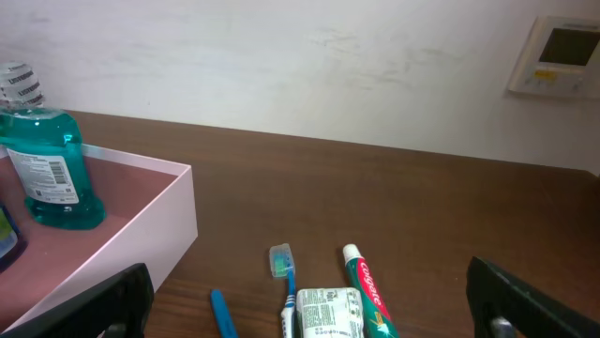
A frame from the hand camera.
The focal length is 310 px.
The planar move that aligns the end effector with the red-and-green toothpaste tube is 6.7 centimetres to the right and 15.1 centimetres down.
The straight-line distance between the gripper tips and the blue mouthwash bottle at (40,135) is 30.4 centimetres.
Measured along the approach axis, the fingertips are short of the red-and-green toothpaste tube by 10.7 centimetres.
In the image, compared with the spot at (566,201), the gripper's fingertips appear lower.
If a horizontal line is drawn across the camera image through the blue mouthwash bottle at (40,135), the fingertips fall below it.
